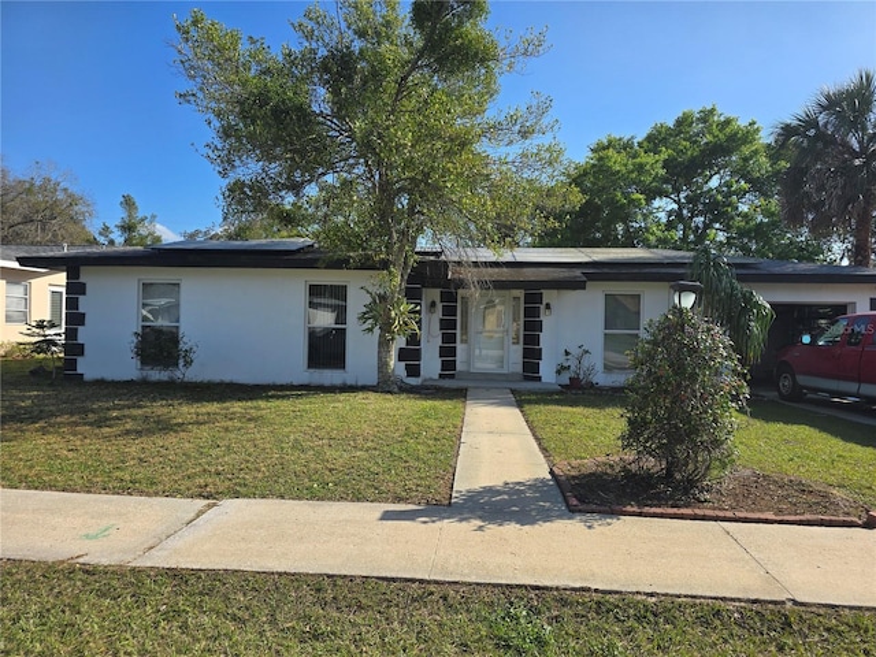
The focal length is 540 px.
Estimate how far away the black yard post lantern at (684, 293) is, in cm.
543.4
